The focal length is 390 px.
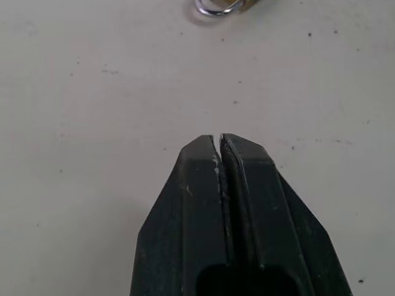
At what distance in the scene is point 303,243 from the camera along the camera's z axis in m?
0.065

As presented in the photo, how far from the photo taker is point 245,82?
0.502ft

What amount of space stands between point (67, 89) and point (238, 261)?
0.339 ft

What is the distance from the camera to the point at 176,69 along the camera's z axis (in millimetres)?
153

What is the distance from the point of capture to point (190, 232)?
0.210 feet

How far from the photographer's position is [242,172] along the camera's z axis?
0.074 metres

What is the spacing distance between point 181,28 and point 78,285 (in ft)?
0.355

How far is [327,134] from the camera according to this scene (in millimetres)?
144

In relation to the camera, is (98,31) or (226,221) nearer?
(226,221)

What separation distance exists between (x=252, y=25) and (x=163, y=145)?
7.1 centimetres

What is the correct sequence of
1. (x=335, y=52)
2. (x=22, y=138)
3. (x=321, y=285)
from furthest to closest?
(x=335, y=52)
(x=22, y=138)
(x=321, y=285)

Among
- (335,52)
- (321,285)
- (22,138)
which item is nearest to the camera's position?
(321,285)

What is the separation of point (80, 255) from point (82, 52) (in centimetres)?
8.1

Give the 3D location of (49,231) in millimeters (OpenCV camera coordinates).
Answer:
(-44, 25, 116)

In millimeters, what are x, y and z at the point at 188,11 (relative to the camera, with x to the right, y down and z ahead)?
(-4, -61, 168)

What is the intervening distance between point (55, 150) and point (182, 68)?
0.058 meters

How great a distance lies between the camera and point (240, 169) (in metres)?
0.075

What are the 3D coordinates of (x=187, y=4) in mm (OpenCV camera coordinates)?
(-5, -64, 170)

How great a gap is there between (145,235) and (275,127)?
0.295ft

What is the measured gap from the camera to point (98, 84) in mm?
146

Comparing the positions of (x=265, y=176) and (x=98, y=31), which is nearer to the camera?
(x=265, y=176)

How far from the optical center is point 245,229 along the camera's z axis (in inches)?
2.59

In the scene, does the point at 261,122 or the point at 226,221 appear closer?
the point at 226,221
